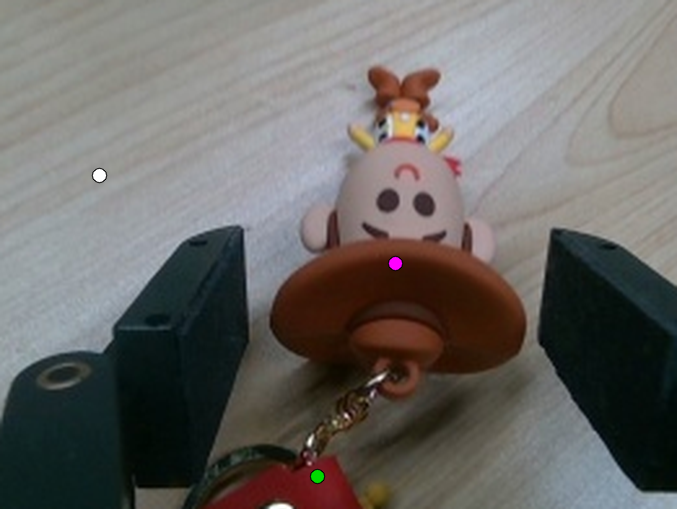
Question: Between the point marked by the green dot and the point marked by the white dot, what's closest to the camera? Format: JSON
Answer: {"value": "point marked by the green dot"}

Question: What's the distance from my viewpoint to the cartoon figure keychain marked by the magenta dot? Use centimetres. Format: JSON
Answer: {"value_cm": 7.8}

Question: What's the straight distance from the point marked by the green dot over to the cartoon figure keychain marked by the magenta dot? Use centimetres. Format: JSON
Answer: {"value_cm": 3.8}

